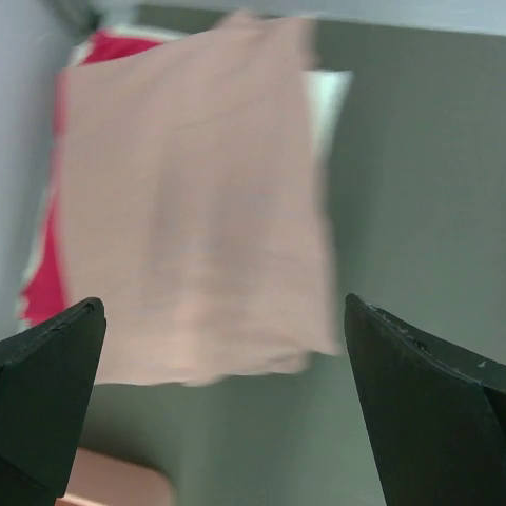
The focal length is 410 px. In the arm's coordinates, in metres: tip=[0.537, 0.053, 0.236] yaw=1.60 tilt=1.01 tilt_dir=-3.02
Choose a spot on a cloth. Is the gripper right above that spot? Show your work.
Cloth: at (191, 227)
Where the gripper would land: (254, 308)
Gap right in the image ≈ -0.043 m
Gap up in the image ≈ 0.058 m
Image right, in the arm's axes = (cos(yaw), sin(yaw)) = (cos(1.60), sin(1.60)) = (-0.029, 1.000)
Image up, in the arm's axes = (-sin(yaw), cos(yaw)) = (-1.000, -0.029)
Move = gap right × image right + gap up × image up = -0.043 × (-0.029, 1.000) + 0.058 × (-1.000, -0.029) = (-0.057, -0.045) m
New position = tip + move = (0.537, 0.053) + (-0.057, -0.045) = (0.480, 0.008) m
Length of the move = √((-0.057)² + (-0.045)²) = 0.073 m
Lined up (within 0.02 m)? 0.073 ≥ 0.02, so no
